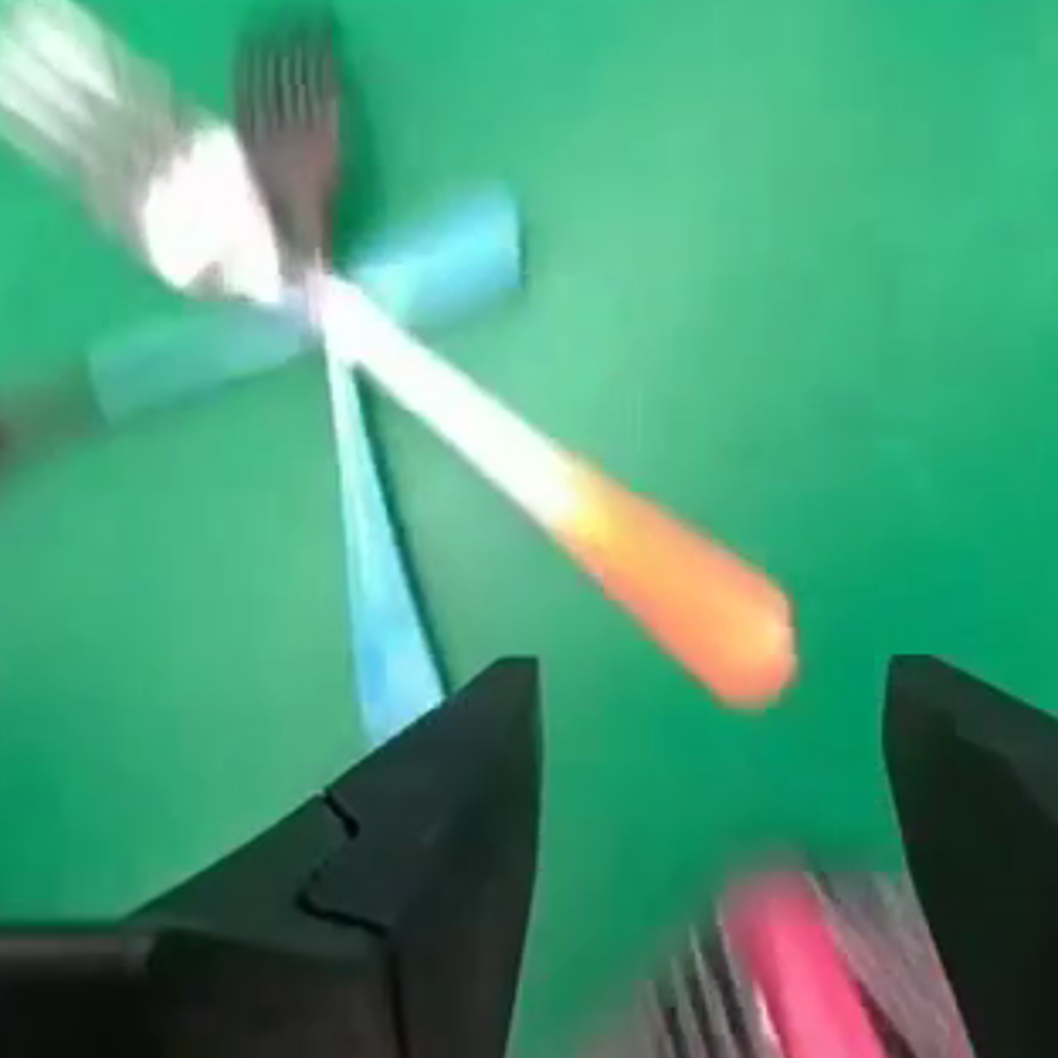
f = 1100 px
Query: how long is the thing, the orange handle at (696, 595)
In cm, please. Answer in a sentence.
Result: I'd put the orange handle at (696, 595) at 6 centimetres.
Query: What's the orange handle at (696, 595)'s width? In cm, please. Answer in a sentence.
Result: It measures about 2 centimetres.
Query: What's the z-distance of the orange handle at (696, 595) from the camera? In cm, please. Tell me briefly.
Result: 23 centimetres, roughly.
